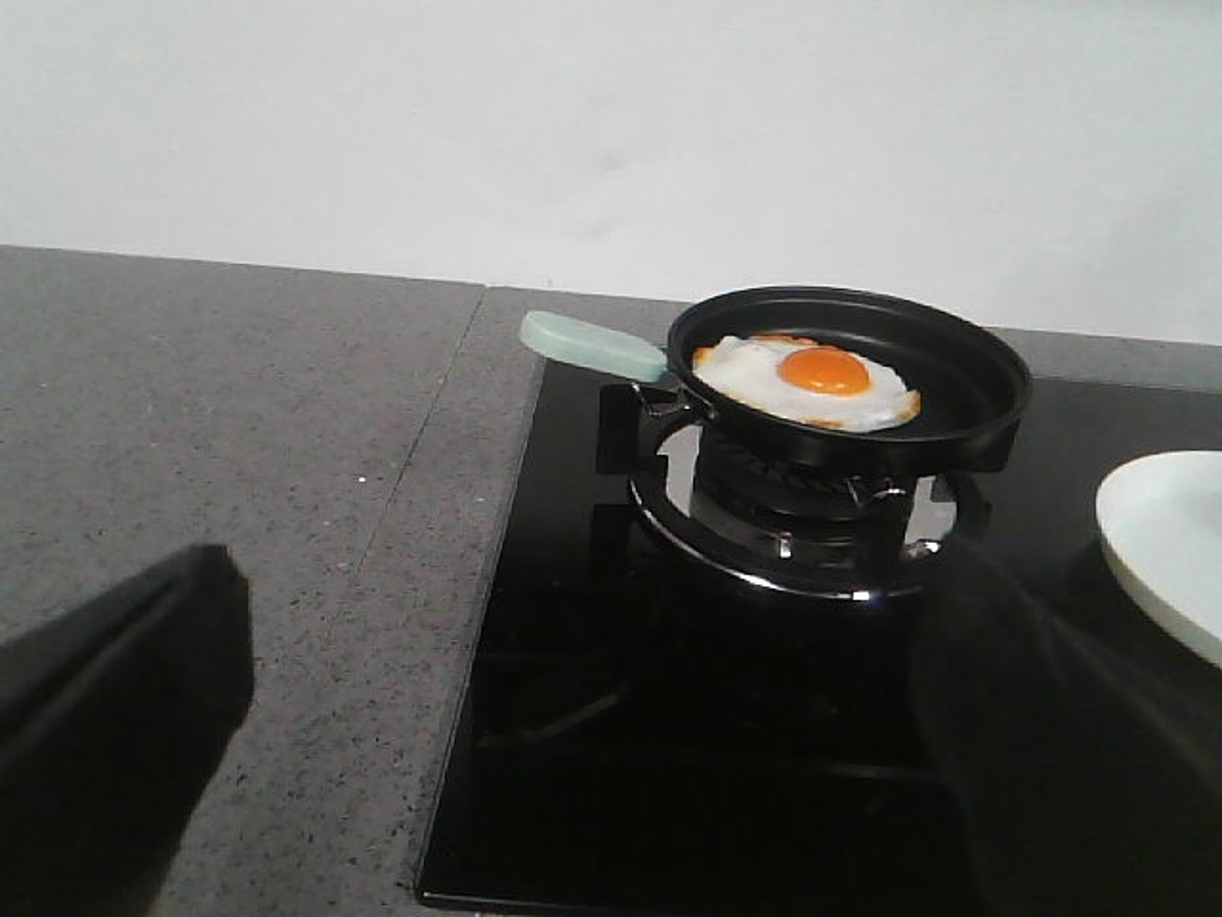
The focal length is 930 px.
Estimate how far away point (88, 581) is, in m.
0.396
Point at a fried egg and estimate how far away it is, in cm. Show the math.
Pixel: (804, 381)
Endpoints: (693, 355), (918, 407)
Apparent size = √((918 − 693)² + (407 − 355)²) = 231 px
Real size ≈ 10.9 cm
Depth = focal length × real size ÷ apparent size = 930 × 10.9 ÷ 231 = 43.9 cm
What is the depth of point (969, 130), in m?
0.660
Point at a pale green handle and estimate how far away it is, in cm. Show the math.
Pixel: (566, 339)
Endpoints: (520, 328), (664, 364)
Apparent size = √((664 − 520)² + (364 − 328)²) = 148 px
Real size ≈ 6.4 cm
Depth = focal length × real size ÷ apparent size = 930 × 6.4 ÷ 148 = 40.2 cm
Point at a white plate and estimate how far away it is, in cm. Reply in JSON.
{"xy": [1159, 501], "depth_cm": 49.0}
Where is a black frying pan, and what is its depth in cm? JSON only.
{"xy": [974, 383], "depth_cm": 46.3}
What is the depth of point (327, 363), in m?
0.589
